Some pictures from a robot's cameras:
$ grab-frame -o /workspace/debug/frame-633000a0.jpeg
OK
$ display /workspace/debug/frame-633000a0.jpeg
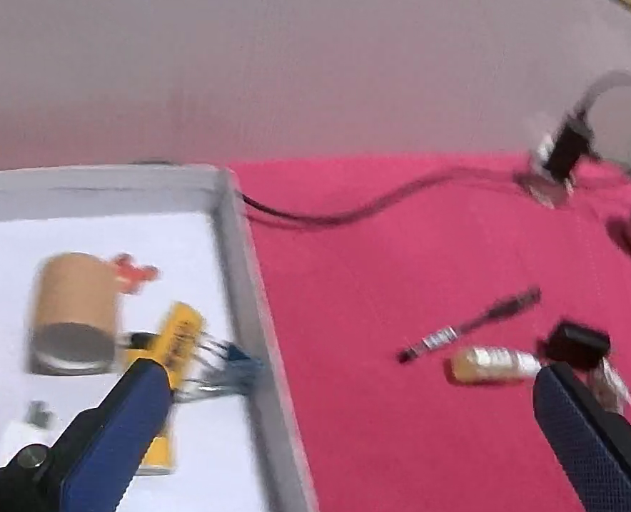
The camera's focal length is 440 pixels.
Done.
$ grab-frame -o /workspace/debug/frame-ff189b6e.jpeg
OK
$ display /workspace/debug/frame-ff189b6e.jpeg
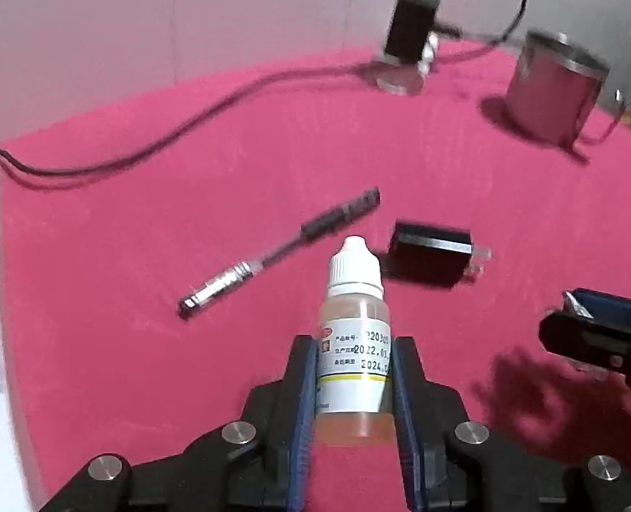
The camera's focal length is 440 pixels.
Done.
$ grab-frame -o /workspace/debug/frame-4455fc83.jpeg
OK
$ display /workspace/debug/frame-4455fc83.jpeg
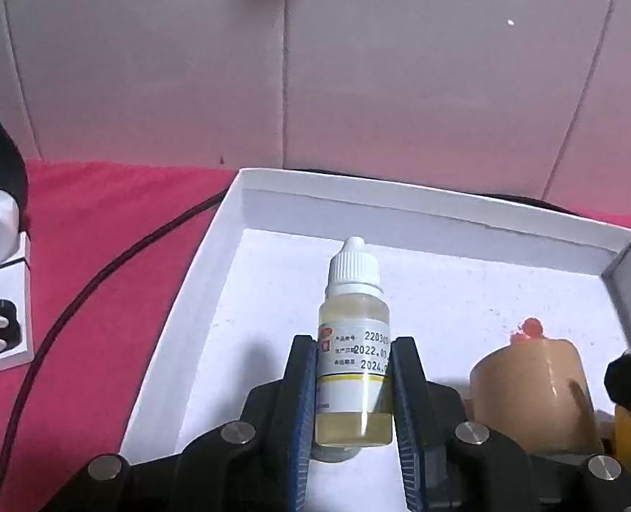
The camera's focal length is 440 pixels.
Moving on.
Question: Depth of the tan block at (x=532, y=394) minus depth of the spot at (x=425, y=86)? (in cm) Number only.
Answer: -10.6

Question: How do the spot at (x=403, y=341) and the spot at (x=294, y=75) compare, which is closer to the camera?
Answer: spot at (x=403, y=341)

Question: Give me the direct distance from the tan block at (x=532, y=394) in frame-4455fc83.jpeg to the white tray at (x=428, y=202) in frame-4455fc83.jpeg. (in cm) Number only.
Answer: 12.4

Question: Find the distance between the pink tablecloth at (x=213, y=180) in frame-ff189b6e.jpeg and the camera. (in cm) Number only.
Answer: 28.3

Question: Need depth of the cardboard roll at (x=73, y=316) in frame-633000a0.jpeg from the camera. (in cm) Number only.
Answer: 18.8

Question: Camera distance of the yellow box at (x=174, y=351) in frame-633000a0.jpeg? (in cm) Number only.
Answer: 21.6

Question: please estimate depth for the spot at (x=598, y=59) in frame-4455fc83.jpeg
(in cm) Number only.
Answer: 21.7

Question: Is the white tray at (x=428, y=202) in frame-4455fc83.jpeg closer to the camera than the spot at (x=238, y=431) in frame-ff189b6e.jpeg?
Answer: No

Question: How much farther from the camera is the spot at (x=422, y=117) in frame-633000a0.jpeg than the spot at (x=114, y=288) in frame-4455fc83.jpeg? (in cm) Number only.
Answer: 21.2

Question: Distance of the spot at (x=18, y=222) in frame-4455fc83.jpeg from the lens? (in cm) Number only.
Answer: 21.8

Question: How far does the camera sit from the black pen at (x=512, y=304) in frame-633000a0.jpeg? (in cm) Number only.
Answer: 30.4

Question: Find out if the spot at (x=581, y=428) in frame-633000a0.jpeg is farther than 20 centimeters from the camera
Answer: No

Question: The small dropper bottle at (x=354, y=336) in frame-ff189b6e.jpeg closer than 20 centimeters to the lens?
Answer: Yes

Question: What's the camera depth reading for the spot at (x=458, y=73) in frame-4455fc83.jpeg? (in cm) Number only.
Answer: 23.9

